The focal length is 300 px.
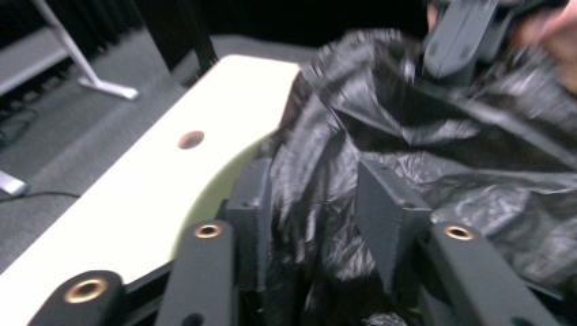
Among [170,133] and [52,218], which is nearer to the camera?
[170,133]

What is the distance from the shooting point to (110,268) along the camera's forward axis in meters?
0.353

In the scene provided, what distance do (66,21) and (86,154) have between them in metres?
1.031

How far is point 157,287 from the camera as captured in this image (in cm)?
6.3

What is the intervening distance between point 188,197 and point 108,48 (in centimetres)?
230.6

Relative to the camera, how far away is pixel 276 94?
536 millimetres

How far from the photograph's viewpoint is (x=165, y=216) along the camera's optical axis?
393 millimetres

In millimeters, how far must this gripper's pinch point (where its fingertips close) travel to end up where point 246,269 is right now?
49

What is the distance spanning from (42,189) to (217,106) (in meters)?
1.306

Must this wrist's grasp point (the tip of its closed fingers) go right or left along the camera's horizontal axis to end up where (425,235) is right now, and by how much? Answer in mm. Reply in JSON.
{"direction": "right", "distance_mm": 23}

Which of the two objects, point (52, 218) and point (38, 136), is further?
point (38, 136)

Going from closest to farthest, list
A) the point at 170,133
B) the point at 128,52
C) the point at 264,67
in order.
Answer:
1. the point at 170,133
2. the point at 264,67
3. the point at 128,52

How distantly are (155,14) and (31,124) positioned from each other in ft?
3.383

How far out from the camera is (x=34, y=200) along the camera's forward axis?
1.306 meters

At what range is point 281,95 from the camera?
532 mm

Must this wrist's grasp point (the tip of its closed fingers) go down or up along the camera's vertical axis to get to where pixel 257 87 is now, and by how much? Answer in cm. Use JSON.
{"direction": "up", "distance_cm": 15.0}

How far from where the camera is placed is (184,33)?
152.8cm

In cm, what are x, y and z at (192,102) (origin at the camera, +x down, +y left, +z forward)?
(-11.3, 17.9, 54.9)

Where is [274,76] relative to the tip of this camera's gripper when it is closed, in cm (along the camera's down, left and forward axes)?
(-17.5, 3.7, 45.9)

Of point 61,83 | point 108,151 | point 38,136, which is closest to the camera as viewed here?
point 108,151

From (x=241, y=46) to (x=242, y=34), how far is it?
184 mm

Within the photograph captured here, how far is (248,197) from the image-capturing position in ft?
0.249

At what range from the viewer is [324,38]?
138.5 centimetres

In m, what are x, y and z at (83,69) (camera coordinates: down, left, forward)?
(-0.566, 1.241, 1.774)

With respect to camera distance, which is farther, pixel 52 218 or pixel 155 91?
pixel 155 91

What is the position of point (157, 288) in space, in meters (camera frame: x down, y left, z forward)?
(0.027, 0.028, 0.063)

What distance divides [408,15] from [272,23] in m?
0.647
